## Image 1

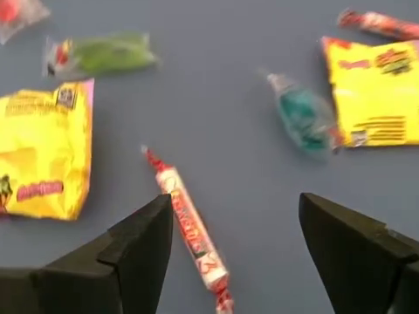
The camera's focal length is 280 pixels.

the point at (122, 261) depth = 2.5 in
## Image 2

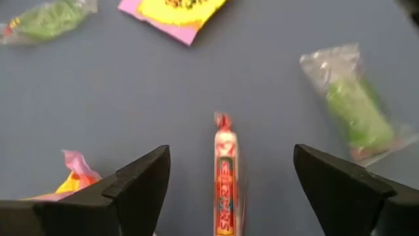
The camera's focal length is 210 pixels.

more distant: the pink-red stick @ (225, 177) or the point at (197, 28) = the point at (197, 28)
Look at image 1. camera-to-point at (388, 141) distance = 7.1 in
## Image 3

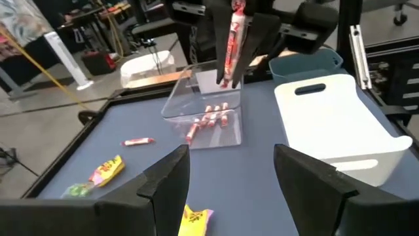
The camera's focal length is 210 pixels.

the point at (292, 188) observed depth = 3.4 in
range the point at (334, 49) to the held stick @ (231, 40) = 18.8 in
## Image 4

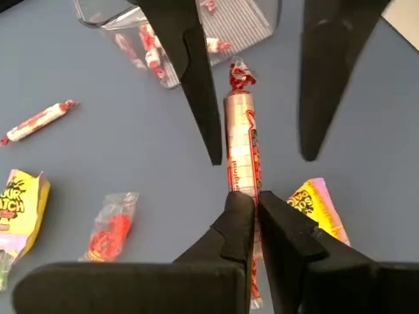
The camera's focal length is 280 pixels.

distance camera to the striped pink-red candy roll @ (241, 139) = 4.2 in
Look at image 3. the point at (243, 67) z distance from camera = 8.7 in
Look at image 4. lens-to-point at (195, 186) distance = 9.4 in
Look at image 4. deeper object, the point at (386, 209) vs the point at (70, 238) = the point at (70, 238)
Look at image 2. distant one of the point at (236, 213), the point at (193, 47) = the point at (193, 47)
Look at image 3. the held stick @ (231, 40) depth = 8.2 in
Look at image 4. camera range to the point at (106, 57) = 12.6 in
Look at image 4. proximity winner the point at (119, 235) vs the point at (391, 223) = the point at (391, 223)
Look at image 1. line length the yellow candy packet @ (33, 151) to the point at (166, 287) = 3.7 in
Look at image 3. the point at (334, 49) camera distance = 21.9 in
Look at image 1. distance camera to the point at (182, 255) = 5.7 in
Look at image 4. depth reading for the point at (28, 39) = 14.5 in
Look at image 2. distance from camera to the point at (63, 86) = 5.8 in
